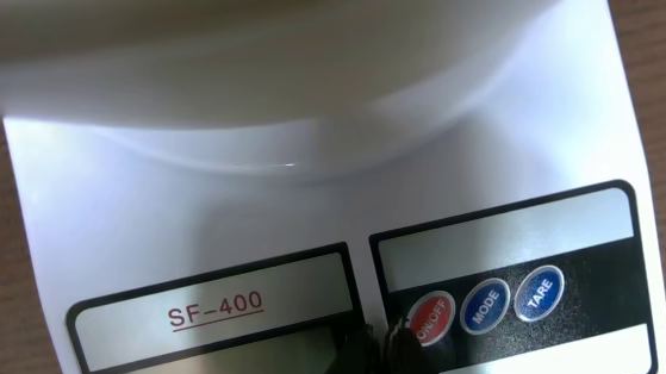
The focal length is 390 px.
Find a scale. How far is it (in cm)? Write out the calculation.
Location: (212, 272)
Edge pixels: (47, 320), (651, 194)
Span in the image = √((651 - 47)² + (320 - 194)²) = 617 px
True span ≈ 15.2 cm
Depth = focal length × true span / span in the image = 390 × 15.2 / 617 = 9.6 cm
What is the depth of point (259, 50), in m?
0.099
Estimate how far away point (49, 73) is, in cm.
9.3
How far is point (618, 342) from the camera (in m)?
0.102
